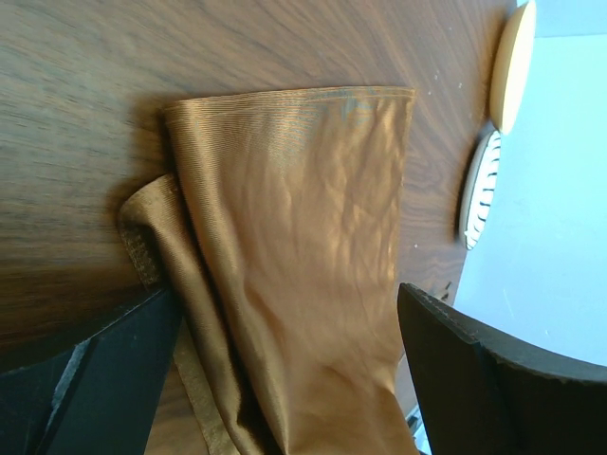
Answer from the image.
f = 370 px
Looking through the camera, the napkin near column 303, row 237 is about 21.8 cm away.
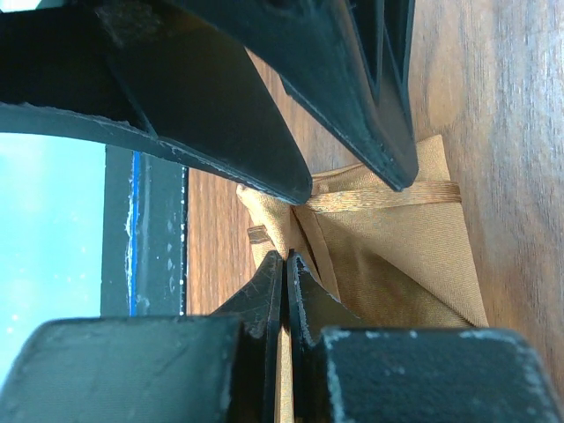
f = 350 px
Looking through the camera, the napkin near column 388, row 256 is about 14.5 cm away.
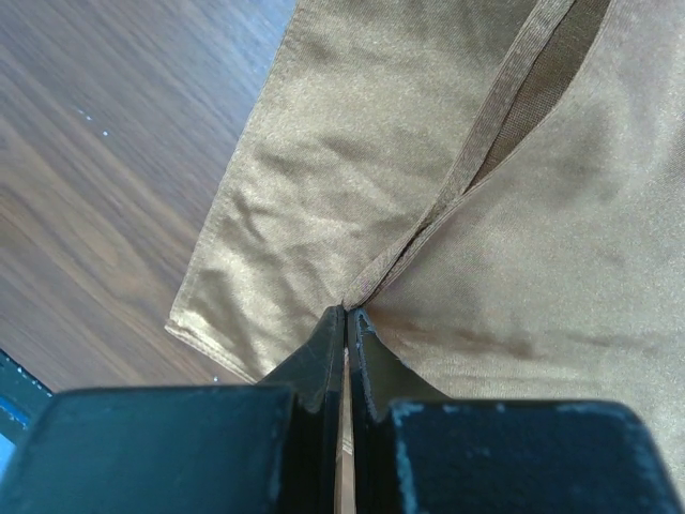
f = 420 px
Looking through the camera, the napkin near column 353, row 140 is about 16.0 cm away.
